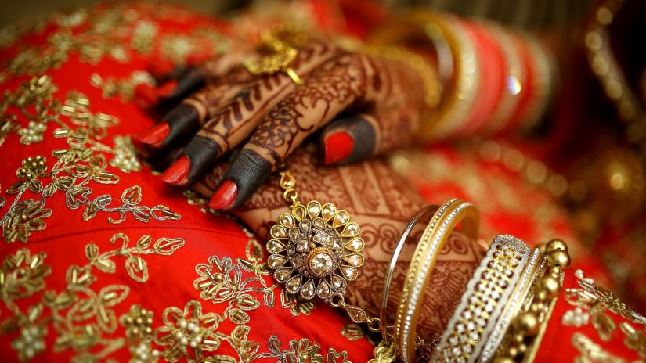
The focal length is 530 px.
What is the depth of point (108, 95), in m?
0.28
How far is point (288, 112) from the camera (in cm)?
24.2
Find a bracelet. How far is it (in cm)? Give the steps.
Location: (393, 265)
Edge pixels: (382, 339), (421, 209)
Span in pixels = √((421 − 382)² + (339 − 209)²) = 136 px
Physical span ≈ 5.8 cm
Depth = focal length × physical span ÷ span in pixels = 530 × 5.8 ÷ 136 = 22.6 cm
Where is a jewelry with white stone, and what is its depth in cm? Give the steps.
Location: (317, 253)
Edge pixels: (281, 173), (375, 331)
Span in pixels = √((375 − 281)² + (331 − 173)²) = 184 px
Physical span ≈ 7.9 cm
Depth = focal length × physical span ÷ span in pixels = 530 × 7.9 ÷ 184 = 22.8 cm
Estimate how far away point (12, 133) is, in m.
0.24
